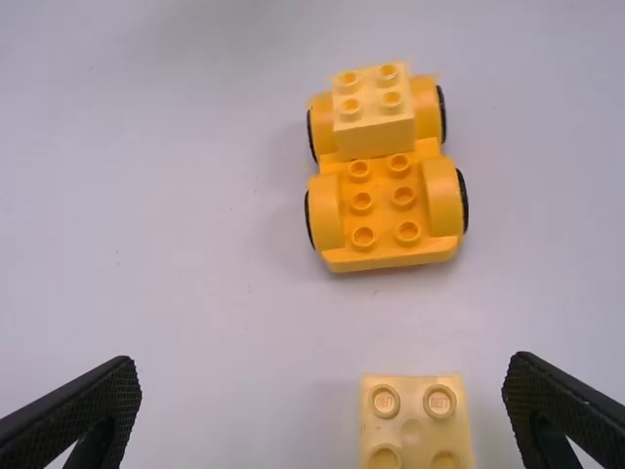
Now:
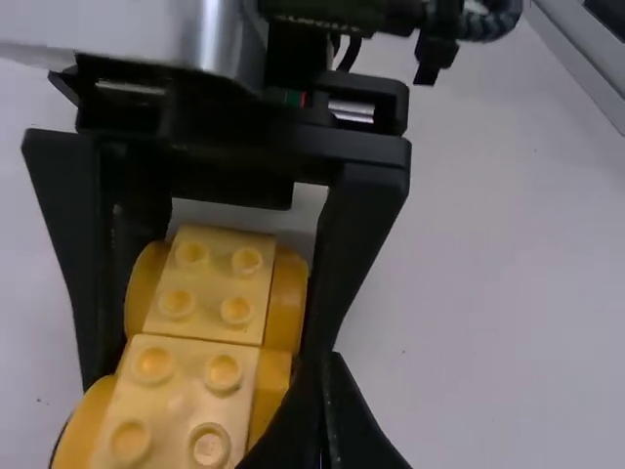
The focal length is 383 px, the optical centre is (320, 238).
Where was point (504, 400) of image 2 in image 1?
[603, 124]
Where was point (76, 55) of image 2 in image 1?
moved
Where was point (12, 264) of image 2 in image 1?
[215, 136]
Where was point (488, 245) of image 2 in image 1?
[578, 17]
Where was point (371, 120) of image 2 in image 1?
out of view
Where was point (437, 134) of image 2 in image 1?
out of view
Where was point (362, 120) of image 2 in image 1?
out of view
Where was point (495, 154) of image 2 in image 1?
out of view
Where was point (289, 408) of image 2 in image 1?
on the gripper
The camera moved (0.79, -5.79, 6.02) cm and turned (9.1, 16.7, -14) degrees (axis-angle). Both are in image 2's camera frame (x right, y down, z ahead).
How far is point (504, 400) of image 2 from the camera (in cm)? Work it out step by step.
Match in image 1: (603, 124)
Lens distortion: small
Without the rotation = (603, 124) rotated by (-9.1, -16.7, 14) degrees = (463, 246)
Disparity in y = 246 − 400 = -154 px
Pixels from centre = 246 − 238 = 8 px
Depth = (focal length × move down − pixels from centre × move ahead) ÷ disparity = (383 × (-5.79) − 8 × 6.02) ÷ (-154) = (-2217.57 − 48.16) ÷ (-154) = -2265.73 ÷ (-154) = 14.7 cm
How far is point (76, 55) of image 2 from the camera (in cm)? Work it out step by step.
Match in image 1: it moved, so can't triangulate
Estimated depth ≈ 4.8 cm
